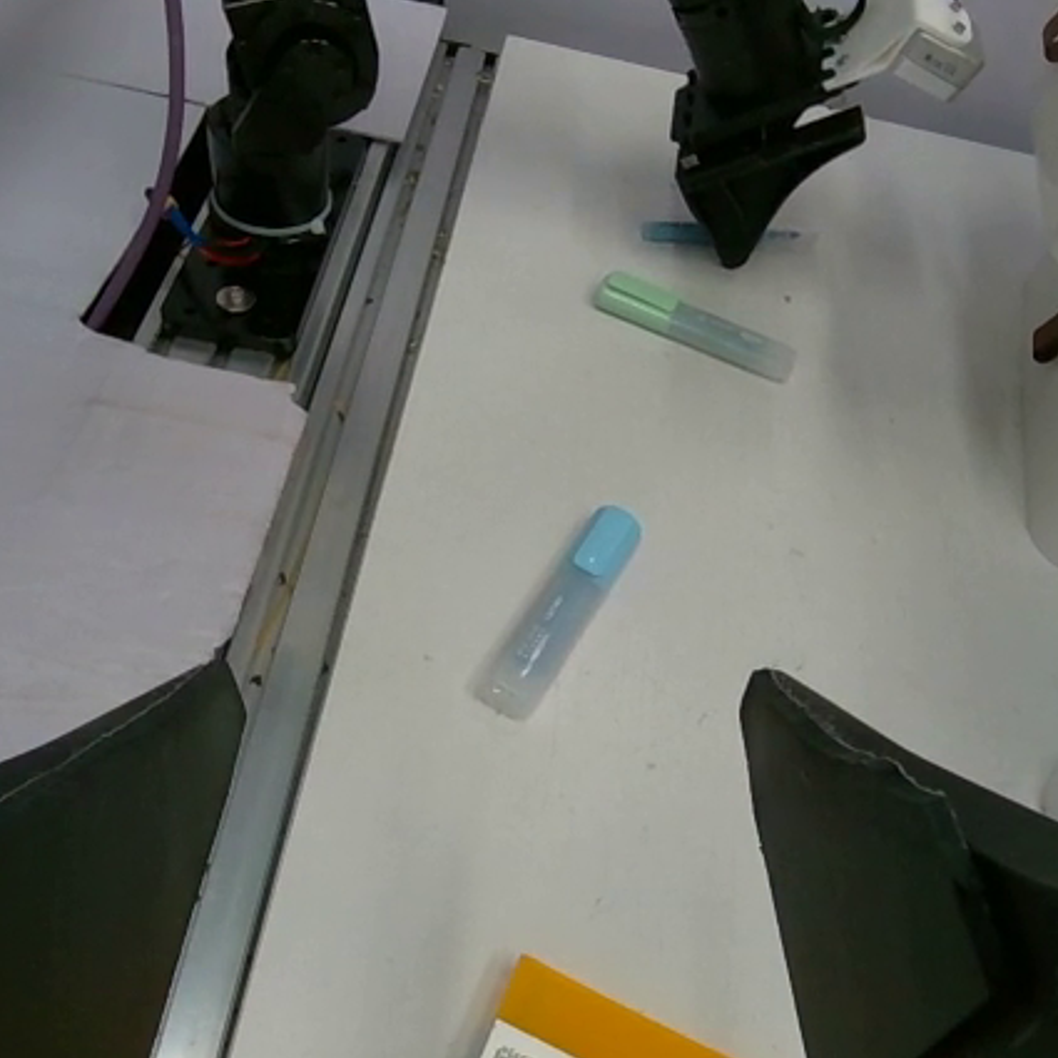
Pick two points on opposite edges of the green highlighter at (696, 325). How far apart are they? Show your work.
True span ≈ 11.7 cm
Endpoints: (602, 286), (793, 365)
Span in the image = √((793 - 602)² + (365 - 286)²) = 207 px
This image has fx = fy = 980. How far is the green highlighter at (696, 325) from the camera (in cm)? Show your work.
Depth = focal length · true span / span in the image = 980 · 11.7 / 207 = 55.4 cm
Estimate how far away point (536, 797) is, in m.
0.381
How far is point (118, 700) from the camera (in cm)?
37.3
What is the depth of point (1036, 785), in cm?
42.2
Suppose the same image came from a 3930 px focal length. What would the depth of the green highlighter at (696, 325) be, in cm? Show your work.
Depth = focal length · true span / span in the image = 3930 · 11.7 / 207 = 222.1 cm
